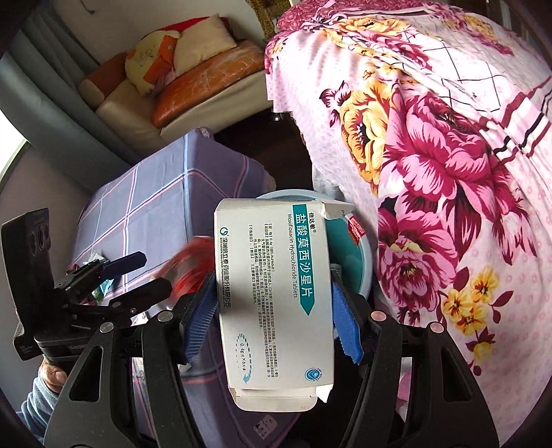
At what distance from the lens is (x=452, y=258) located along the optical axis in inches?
4.50

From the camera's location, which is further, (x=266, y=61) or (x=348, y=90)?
(x=266, y=61)

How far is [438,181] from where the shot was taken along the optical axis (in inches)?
4.99

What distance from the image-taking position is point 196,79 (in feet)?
2.737

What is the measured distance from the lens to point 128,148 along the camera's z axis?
33.50 inches

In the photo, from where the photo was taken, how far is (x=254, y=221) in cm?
11.0

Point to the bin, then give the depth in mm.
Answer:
(358, 255), 264 mm

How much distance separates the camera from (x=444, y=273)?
0.398 feet

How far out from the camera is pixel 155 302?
13.6 centimetres

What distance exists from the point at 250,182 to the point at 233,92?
0.608 m

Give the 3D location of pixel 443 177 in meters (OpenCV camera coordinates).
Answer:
(0.134, -0.035, 0.123)

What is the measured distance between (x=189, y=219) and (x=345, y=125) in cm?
24.2

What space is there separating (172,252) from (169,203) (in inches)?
3.66

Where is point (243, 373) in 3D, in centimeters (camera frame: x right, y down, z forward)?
(-1.5, 8.0, 9.1)

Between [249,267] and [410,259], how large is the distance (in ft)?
0.486

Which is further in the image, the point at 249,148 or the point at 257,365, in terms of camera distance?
the point at 249,148

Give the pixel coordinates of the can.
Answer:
(193, 258)

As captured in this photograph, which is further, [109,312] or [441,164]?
[441,164]

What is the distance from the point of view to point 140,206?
0.360 m
